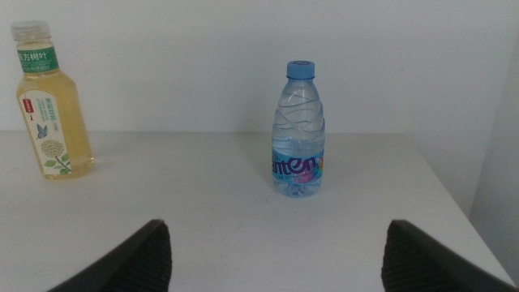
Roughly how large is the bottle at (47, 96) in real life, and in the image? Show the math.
Real size ≈ 20.5 cm
Opposite edges: (28, 21), (68, 178)
Apparent size = √((68 − 28)² + (178 − 21)²) = 162 px
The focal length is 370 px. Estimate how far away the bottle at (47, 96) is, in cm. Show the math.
Distance = focal length × real size / apparent size = 370 × 20.5 / 162 = 46.8 cm
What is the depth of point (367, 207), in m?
0.440
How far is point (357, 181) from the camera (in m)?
0.497
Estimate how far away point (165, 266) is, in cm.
11.2
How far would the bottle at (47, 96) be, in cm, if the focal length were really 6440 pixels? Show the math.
Distance = focal length × real size / apparent size = 6440 × 20.5 / 162 = 814.9 cm
